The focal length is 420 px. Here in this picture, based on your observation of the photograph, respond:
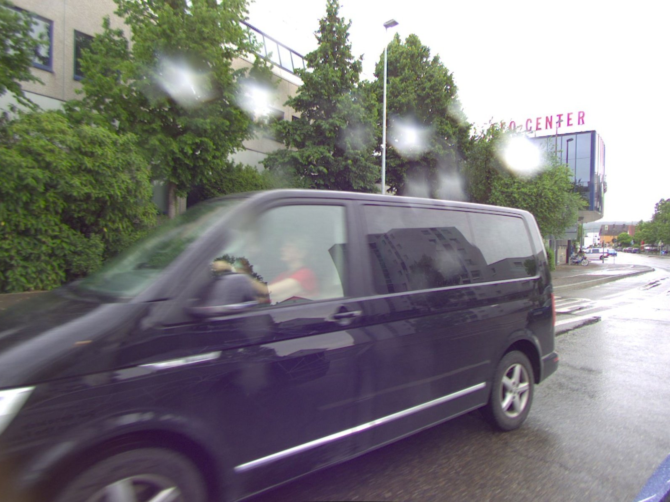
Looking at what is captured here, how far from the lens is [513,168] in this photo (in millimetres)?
27234

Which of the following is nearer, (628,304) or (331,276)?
(331,276)

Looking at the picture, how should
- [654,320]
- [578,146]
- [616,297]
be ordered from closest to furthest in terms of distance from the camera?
1. [654,320]
2. [616,297]
3. [578,146]

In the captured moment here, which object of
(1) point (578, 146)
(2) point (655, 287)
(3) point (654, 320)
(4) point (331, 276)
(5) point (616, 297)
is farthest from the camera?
(1) point (578, 146)

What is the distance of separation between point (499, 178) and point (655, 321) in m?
19.6

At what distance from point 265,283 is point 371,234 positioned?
94 centimetres

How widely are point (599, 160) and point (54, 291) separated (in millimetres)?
42642

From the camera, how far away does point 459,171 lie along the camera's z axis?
30.6 m

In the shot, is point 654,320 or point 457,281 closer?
point 457,281

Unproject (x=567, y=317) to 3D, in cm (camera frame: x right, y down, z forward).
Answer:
(525, 145, 920)

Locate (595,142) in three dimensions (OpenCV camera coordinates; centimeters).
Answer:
(2315, -926, 3599)

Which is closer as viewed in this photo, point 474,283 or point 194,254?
point 194,254

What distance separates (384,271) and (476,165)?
90.1 ft

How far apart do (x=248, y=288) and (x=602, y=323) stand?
819 cm

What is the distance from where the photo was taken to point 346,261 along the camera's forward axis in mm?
2651

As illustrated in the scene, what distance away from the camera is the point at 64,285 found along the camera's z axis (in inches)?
107

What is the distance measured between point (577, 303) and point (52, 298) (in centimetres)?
1287

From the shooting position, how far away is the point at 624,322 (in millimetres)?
8638

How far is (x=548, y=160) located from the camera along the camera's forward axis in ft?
91.4

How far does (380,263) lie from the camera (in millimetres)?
2679

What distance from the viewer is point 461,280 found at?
122 inches

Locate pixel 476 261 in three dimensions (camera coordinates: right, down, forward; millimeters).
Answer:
(1182, 81, 3418)

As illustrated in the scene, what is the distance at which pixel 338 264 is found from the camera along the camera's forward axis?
273 cm
